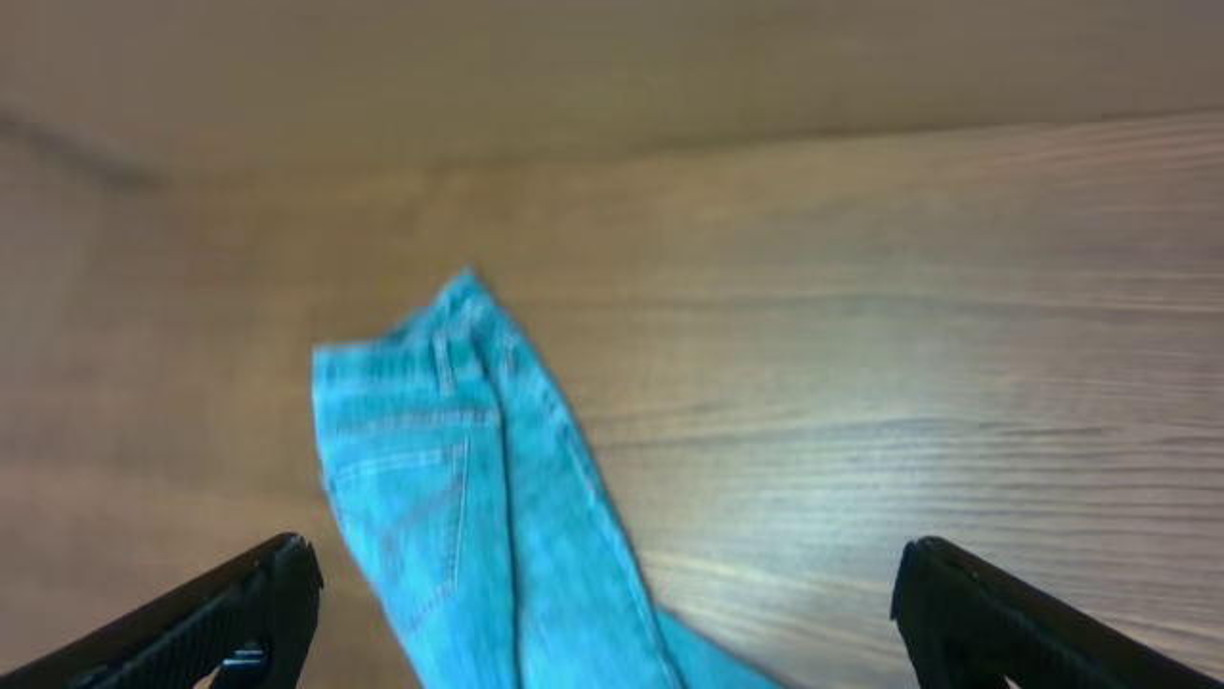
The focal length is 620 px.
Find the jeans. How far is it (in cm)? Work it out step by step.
Pixel: (482, 533)
Opposite edges: (394, 626), (599, 479)
Size in pixels = √((599 − 394)² + (626 − 479)²) = 252 px
Physical size ≈ 19.5 cm
Depth = focal length × physical size / size in pixels = 620 × 19.5 / 252 = 48.0 cm
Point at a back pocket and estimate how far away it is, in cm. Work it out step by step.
Pixel: (396, 487)
Opposite edges: (388, 616), (397, 447)
Size in pixels = √((397 − 388)² + (616 − 447)²) = 169 px
Physical size ≈ 13.2 cm
Depth = focal length × physical size / size in pixels = 620 × 13.2 / 169 = 48.4 cm
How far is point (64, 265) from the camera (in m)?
0.814
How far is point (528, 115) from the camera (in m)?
0.585
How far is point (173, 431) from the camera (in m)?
0.670
